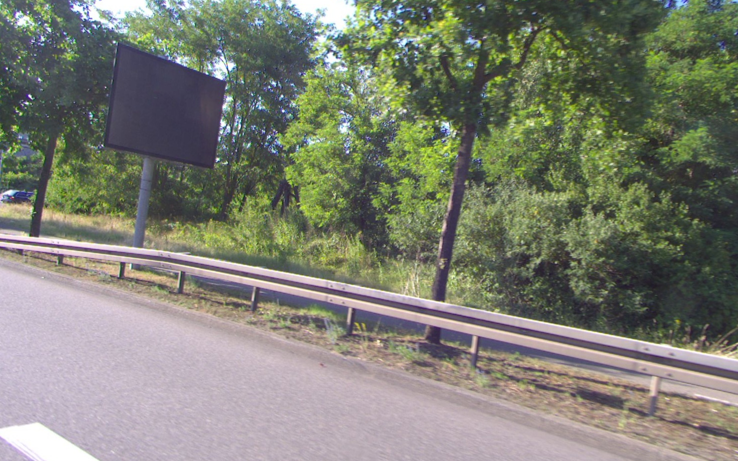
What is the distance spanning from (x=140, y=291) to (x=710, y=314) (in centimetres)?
1140

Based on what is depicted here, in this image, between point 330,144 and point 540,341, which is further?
point 330,144

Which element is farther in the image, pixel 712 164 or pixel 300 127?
pixel 300 127

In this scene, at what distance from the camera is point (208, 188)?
3357 centimetres

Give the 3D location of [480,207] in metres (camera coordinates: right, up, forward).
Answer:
(2.91, 0.57, 12.71)

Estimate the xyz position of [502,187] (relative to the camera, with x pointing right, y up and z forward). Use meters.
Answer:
(3.53, 1.09, 12.91)

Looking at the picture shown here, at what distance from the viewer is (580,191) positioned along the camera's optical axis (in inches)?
467

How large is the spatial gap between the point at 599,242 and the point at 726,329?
3.48 m

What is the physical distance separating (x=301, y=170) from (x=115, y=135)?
37.9ft

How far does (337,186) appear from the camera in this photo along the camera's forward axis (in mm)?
19088

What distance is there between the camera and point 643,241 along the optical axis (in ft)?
34.8

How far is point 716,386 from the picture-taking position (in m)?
4.30

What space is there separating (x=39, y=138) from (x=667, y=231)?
16.5 metres

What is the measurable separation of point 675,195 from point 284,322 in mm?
9980

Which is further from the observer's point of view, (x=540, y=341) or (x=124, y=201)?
(x=124, y=201)

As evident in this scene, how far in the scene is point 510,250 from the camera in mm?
10717

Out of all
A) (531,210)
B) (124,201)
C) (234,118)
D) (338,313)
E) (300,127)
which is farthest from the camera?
(124,201)

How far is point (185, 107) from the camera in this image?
463 inches

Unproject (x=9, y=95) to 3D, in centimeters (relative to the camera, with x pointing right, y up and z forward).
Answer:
(-889, 320, 1291)

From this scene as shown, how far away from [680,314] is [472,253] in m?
4.67

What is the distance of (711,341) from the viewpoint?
30.7 ft

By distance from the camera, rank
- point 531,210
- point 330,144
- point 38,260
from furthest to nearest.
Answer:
point 330,144 > point 38,260 > point 531,210

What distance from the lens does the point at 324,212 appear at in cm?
1982
